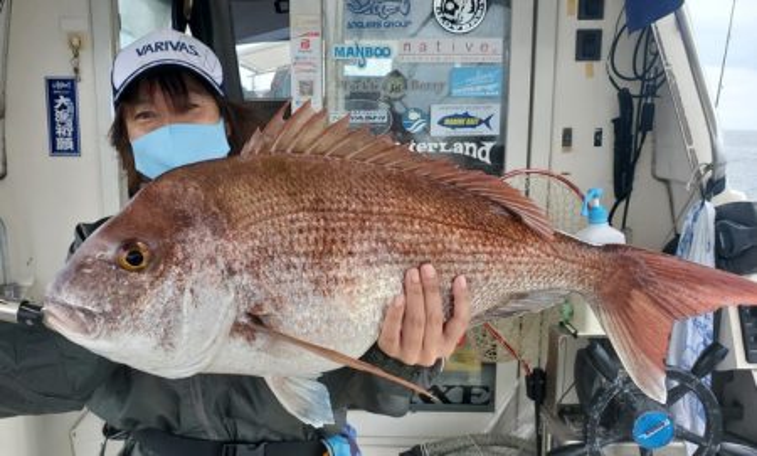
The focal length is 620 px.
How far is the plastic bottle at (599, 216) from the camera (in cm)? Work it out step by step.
Edge pixels: (599, 188), (599, 245)
True span ≈ 23.2 cm
Span in the image = 245 − 188 = 57 px
Distance from the camera = focal length × true span ÷ span in the image = 620 × 23.2 ÷ 57 = 252.4 cm
